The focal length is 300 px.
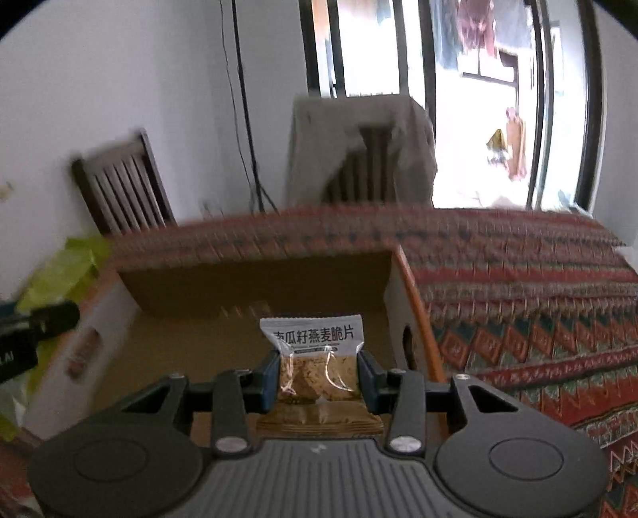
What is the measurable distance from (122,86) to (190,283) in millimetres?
1021

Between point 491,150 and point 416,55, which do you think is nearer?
point 416,55

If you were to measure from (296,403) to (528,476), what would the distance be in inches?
3.90

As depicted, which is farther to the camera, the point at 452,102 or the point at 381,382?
the point at 452,102

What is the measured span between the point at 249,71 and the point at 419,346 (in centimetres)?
183.2

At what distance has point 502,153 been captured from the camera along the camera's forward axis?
9.461ft

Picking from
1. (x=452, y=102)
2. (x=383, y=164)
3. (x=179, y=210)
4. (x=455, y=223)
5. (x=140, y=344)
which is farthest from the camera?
(x=452, y=102)

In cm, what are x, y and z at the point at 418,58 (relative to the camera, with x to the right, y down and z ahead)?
(61.6, -144.6, 137.8)

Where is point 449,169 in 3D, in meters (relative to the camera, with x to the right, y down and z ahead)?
(1.514, -1.393, 3.057)

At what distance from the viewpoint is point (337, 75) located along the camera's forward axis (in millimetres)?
1462

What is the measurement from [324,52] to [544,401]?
6.472ft

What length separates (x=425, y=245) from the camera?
42.1cm

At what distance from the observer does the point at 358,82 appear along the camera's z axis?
153.3cm

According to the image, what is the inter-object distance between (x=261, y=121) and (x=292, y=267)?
1628 mm

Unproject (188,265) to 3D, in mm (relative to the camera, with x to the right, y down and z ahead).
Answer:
(-143, -25, 301)

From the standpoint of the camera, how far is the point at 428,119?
865 mm

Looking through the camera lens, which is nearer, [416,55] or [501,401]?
[501,401]

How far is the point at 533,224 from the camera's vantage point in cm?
46.3

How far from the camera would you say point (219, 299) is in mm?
326

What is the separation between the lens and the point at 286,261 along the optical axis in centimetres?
29.3

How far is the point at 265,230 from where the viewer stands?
502mm

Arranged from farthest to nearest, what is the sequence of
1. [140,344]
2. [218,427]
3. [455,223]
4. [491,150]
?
[491,150]
[455,223]
[140,344]
[218,427]

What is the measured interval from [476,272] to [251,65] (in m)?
1.74
